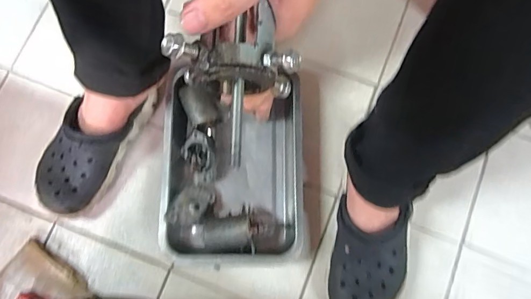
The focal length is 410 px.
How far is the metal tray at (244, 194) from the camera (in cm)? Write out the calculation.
Endpoints: (181, 68), (181, 261)
True span ≈ 29.9 cm
Apparent span = 261 − 68 = 193 px
Depth = focal length × true span ÷ apparent span = 410 × 29.9 ÷ 193 = 63.5 cm
